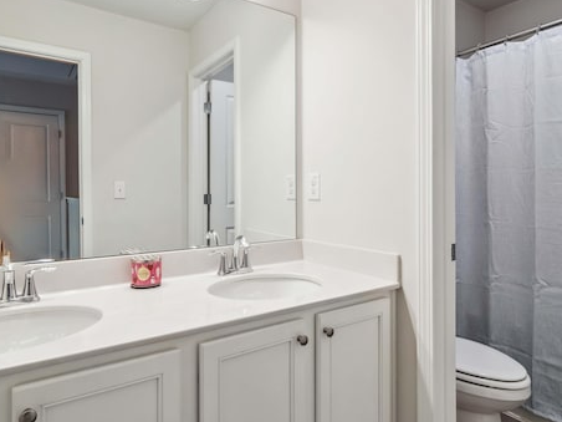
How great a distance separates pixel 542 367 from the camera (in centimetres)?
194

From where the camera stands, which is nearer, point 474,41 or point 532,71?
point 532,71

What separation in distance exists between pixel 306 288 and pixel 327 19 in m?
1.11

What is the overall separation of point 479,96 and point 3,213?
2305mm

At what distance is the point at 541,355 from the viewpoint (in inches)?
76.6

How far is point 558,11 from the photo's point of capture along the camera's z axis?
2393mm

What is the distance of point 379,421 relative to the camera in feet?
4.22

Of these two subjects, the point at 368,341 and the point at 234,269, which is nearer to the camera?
the point at 368,341

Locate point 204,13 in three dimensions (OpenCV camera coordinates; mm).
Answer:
(-309, -793, 1534)

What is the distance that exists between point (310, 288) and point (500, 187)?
132cm

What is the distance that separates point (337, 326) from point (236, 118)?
99 cm

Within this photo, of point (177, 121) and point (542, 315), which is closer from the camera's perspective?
point (177, 121)

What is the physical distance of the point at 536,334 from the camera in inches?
77.0

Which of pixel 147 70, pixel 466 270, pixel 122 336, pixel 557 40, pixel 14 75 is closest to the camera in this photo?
pixel 122 336

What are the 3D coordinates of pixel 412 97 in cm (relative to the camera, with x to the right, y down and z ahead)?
(43, -37, 128)

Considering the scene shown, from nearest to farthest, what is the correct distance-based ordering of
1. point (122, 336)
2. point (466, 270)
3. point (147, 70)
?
point (122, 336) < point (147, 70) < point (466, 270)

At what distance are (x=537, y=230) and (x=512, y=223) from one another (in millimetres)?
129

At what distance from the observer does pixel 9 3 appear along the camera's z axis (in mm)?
1161

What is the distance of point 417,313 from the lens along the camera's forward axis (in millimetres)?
1295

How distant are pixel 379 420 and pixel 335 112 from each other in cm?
113

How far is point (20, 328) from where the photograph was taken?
1.02 m

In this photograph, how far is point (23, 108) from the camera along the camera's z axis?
3.83 feet

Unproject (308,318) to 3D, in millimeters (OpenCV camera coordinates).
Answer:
(79, 310, 1123)
